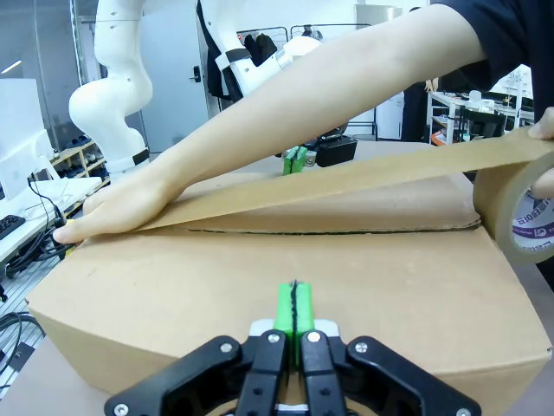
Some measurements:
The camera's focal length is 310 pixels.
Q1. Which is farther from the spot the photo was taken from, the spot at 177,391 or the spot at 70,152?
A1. The spot at 70,152

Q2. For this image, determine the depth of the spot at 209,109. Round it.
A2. Approx. 374 centimetres

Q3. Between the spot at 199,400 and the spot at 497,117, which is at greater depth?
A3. The spot at 497,117

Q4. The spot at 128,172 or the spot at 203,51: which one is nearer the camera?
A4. The spot at 128,172

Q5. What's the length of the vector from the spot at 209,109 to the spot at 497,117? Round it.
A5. Approx. 324 centimetres

